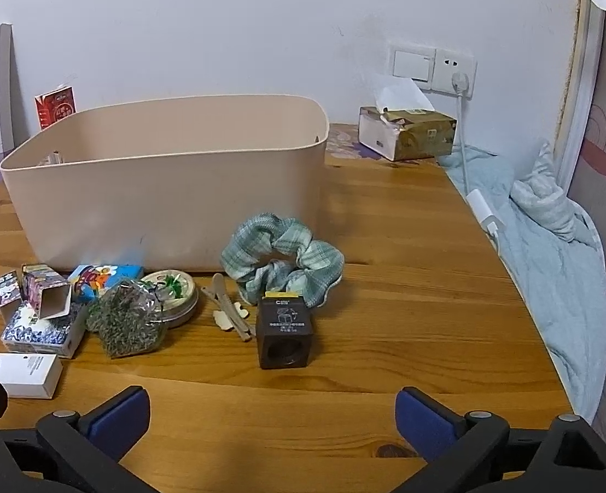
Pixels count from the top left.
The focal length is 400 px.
The z-distance from the camera to the green scrunchie at pixel [282, 260] is 30.3 cm.
Between the dark brown box at pixel [285, 332] and the light blue cloth at pixel [550, 251], the one lying at greater depth is the light blue cloth.
The range from the camera to the beige bin at pixel [173, 197] is 29.3 cm.
Along the camera's viewing axis, the tissue pack at pixel [408, 134] is 57.2 cm out.
The point at [129, 280] is at a depth of 25.5 cm.
The distance from the dark brown box at pixel [285, 332] to the green scrunchie at pixel [282, 260] is 7.1 cm.
The white box at pixel [25, 376] has a depth from the camera of 21.5 cm.
